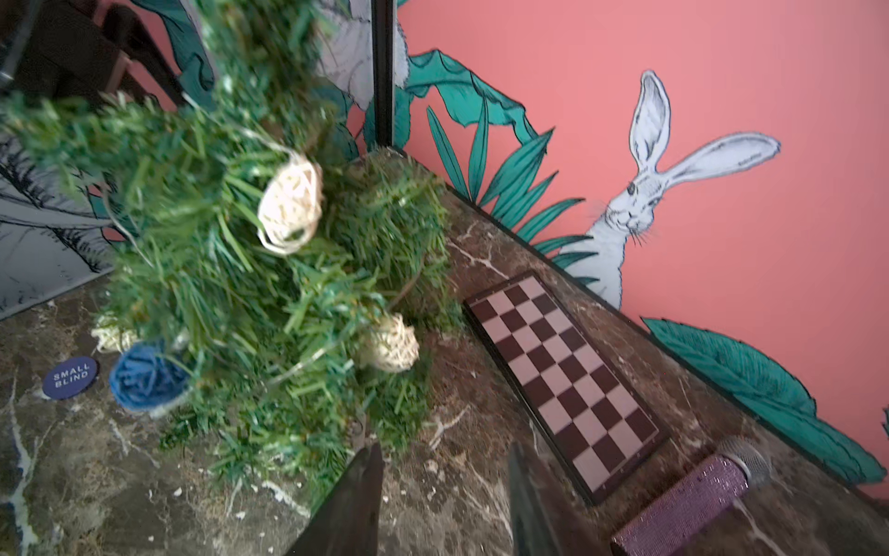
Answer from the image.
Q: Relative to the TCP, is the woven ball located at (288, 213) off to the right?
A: No.
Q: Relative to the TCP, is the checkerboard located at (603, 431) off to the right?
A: Yes.
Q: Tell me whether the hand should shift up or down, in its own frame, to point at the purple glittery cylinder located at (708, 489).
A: Down.
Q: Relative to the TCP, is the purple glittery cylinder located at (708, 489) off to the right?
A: Yes.
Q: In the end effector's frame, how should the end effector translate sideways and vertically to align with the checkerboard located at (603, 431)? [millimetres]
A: Right by 202mm, down by 237mm.
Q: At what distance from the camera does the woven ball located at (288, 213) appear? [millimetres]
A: ~119mm.
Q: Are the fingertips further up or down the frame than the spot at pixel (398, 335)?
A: Down.
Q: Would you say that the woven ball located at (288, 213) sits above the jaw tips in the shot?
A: Yes.
